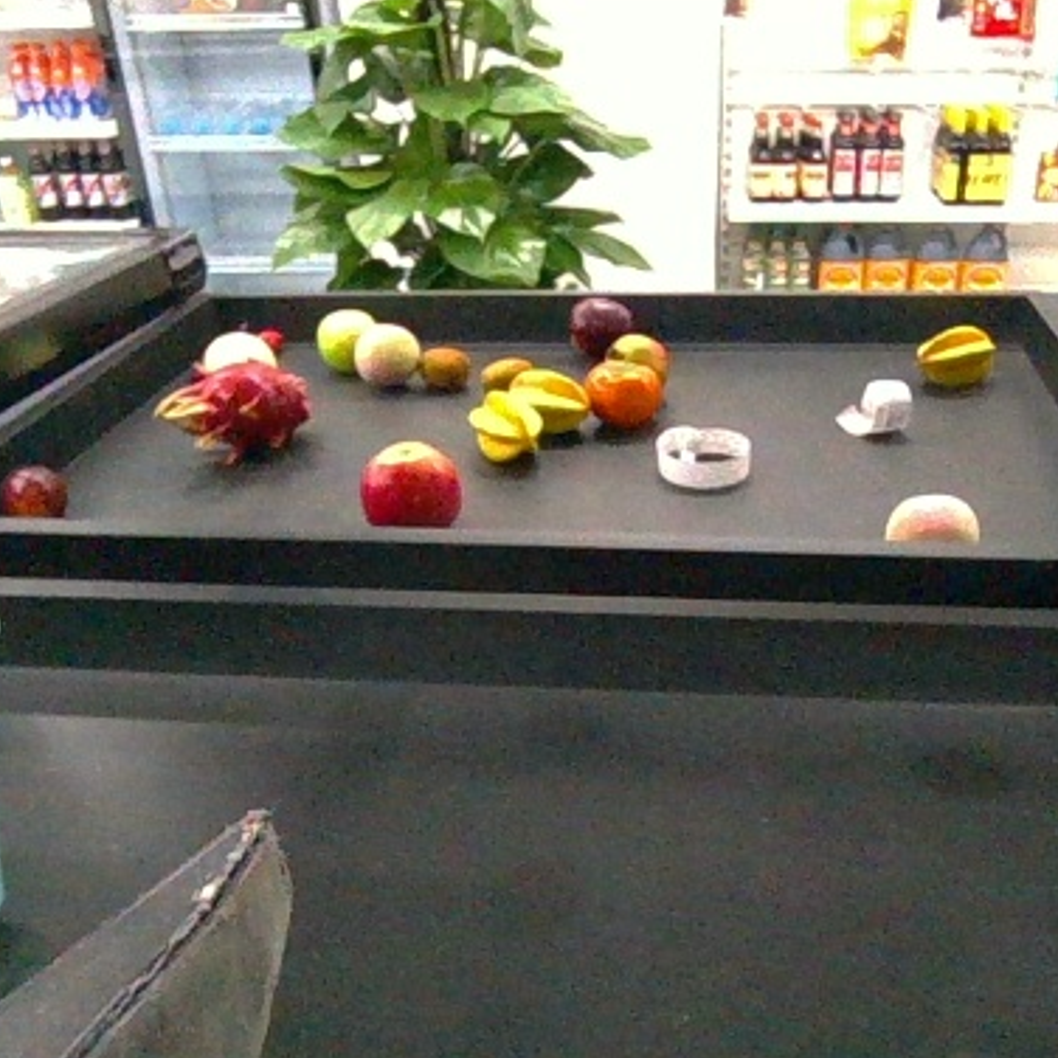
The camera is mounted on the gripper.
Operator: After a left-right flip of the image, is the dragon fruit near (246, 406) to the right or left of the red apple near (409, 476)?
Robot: right
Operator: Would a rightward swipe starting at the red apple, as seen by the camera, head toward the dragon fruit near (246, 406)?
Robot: no
